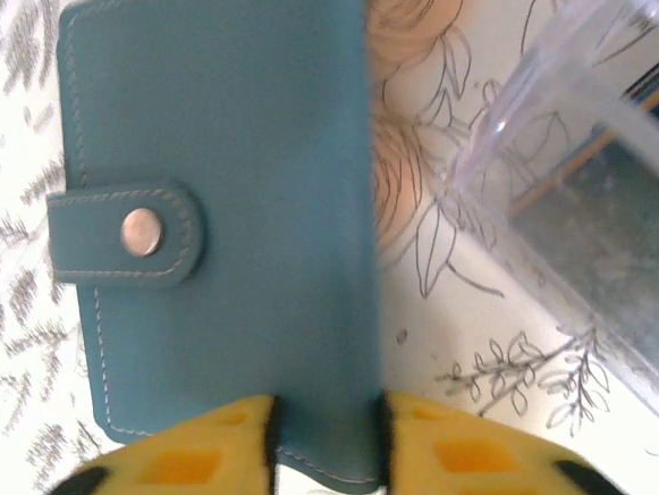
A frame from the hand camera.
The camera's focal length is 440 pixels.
Let me know the depth of the point at (267,393).
1) 15 cm
2) 4 cm
3) 6 cm
4) 9 cm
-> 4
The point at (345,405) — depth?
1) 9 cm
2) 16 cm
3) 52 cm
4) 29 cm
-> 1
Depth to the point at (172,279), please.
1) 5 cm
2) 9 cm
3) 2 cm
4) 19 cm
-> 2
camera to the point at (264,28) distance pls
1) 5 cm
2) 8 cm
-> 2
Tell me the distance between the point at (172,279) and the point at (267,393).
1) 3 cm
2) 2 cm
-> 1
Say whether the point at (352,285) is located less than 6 cm from the camera that shot this.
1) Yes
2) No
-> 2
